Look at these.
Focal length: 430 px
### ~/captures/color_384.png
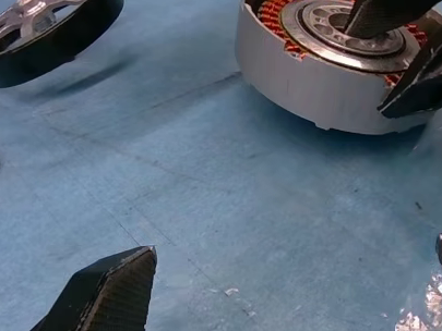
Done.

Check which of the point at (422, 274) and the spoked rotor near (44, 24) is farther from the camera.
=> the spoked rotor near (44, 24)
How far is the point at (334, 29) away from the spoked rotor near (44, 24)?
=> roughly 15.1 centimeters
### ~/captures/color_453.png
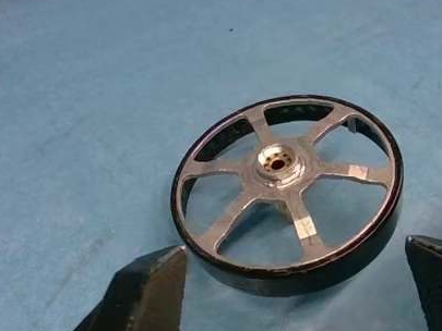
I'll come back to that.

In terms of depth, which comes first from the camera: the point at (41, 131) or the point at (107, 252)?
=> the point at (107, 252)
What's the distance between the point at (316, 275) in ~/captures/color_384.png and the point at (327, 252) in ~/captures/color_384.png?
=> roughly 1.0 centimeters
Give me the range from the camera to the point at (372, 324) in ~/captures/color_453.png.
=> roughly 14.7 centimeters
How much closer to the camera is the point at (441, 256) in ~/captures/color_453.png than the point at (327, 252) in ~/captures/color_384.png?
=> 5.8 centimeters
